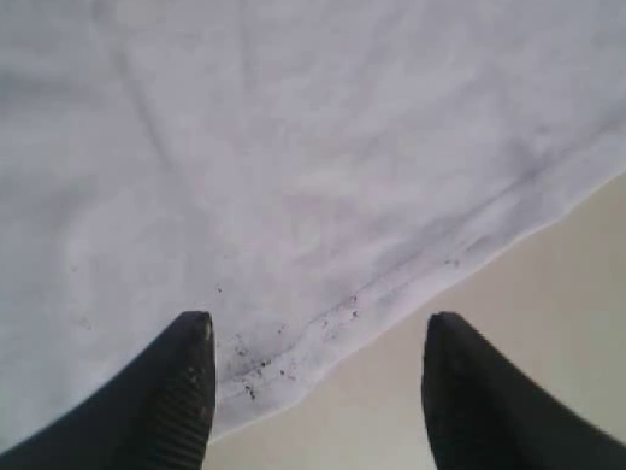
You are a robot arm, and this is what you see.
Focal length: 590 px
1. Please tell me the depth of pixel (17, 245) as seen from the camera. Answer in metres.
It's roughly 0.191 metres from the lens.
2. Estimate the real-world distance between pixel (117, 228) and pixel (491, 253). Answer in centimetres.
13.9 centimetres or so.
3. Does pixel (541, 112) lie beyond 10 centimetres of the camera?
yes
